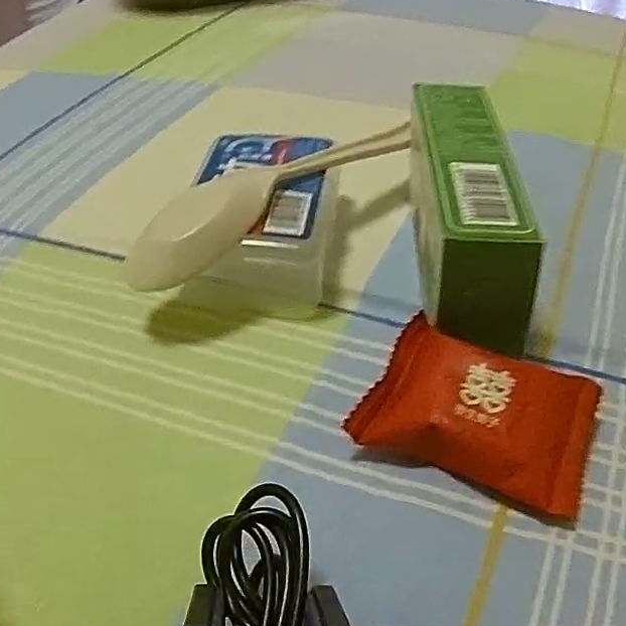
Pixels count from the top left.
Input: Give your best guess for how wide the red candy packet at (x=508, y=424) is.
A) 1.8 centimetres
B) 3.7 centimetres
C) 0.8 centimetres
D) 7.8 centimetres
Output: B
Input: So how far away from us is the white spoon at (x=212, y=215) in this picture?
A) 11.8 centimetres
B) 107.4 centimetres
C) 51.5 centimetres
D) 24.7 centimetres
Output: D
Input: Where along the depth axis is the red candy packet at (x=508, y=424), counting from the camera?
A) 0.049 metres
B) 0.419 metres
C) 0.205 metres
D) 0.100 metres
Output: C
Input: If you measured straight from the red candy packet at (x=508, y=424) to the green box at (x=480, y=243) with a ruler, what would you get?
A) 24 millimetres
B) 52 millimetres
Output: B
